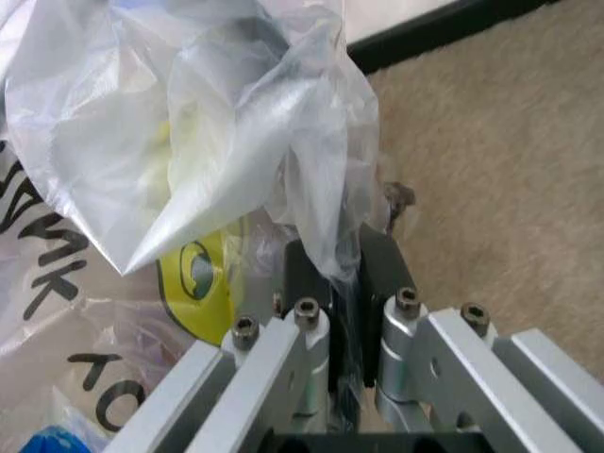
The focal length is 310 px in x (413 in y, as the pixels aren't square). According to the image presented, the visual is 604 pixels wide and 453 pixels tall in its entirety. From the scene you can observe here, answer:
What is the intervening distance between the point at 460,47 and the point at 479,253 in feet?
0.737

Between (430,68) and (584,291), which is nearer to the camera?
(584,291)

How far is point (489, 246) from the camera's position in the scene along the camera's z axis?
14.23 inches

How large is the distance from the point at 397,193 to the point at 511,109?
0.163 m

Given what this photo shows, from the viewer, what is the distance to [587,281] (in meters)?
0.323

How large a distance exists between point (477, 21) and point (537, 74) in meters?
0.092

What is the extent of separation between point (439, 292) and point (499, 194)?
0.117 m

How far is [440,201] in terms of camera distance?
39.2 cm

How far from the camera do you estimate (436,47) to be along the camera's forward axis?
43.7 centimetres

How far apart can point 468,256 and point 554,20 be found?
0.875 ft

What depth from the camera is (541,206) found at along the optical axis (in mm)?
354

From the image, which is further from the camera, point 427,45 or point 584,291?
point 427,45

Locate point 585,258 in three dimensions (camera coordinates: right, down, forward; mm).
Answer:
(309, 23, 329)

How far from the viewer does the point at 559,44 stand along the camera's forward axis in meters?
0.391

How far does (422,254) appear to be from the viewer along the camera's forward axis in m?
0.383

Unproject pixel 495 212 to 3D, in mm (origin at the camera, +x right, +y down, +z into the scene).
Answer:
(237, -15, 368)

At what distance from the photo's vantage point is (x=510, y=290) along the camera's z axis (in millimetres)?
344

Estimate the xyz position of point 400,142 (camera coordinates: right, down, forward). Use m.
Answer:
(0.140, -0.090, 0.427)

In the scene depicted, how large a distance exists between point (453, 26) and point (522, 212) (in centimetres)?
20.7

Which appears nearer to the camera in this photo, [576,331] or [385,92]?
[576,331]

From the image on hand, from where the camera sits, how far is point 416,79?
0.441m
